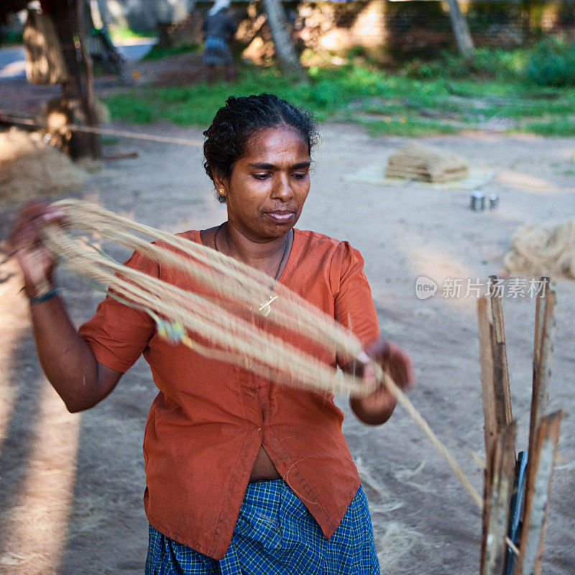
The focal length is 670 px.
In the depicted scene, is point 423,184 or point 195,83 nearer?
point 423,184

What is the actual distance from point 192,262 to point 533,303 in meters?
3.34

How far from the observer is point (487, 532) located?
987 millimetres

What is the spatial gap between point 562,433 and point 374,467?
0.86 meters

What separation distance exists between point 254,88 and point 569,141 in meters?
6.09

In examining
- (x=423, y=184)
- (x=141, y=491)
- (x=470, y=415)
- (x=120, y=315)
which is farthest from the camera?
(x=423, y=184)

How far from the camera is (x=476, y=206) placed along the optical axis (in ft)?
19.3

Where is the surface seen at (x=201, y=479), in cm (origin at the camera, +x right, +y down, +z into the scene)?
(-18, 41, 142)

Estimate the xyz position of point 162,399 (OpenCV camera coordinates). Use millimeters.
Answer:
(-296, 264, 1575)

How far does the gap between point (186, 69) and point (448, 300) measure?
13452 millimetres

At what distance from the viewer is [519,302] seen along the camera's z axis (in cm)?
423

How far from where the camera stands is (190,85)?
14.6m

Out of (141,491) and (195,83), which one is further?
(195,83)

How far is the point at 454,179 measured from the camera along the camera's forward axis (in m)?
6.84

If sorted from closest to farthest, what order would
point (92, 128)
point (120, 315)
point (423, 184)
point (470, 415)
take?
point (120, 315)
point (470, 415)
point (423, 184)
point (92, 128)

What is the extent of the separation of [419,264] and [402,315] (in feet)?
2.86

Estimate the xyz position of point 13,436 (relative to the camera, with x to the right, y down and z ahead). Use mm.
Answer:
(-1190, 647, 2898)

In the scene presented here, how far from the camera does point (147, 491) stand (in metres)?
1.55

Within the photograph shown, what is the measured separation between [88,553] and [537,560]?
1.72 m

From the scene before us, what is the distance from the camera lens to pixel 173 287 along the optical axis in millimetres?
1274

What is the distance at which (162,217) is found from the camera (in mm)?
6020

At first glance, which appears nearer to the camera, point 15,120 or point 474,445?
point 474,445

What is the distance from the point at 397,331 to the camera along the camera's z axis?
3.85m
